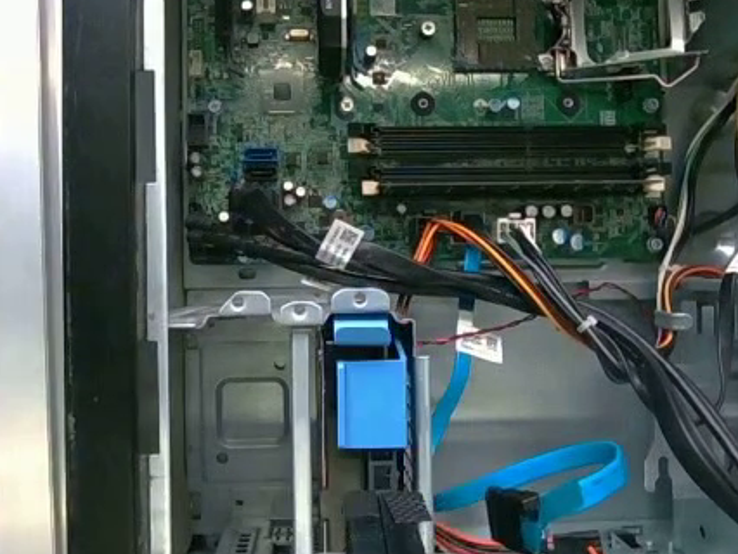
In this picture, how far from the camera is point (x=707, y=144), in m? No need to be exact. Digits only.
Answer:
0.35
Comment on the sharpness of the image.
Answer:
Slightly soft, but mostly clear.
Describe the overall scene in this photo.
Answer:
The inside of an opened desktop computer is seen from above, with a green motherboard at the top and a bare metal chassis below. Bundles of black, orange and blue cables run across it, and a bright blue plastic piece sits near the lower middle. A black and silver edge runs down the left side.
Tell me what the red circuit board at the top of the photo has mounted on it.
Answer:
The circuit board is green, not red, and it holds memory slots, a processor socket and various small components.
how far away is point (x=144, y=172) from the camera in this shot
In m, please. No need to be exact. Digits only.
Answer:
0.19
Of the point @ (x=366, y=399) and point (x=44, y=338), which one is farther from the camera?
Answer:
point (x=44, y=338)
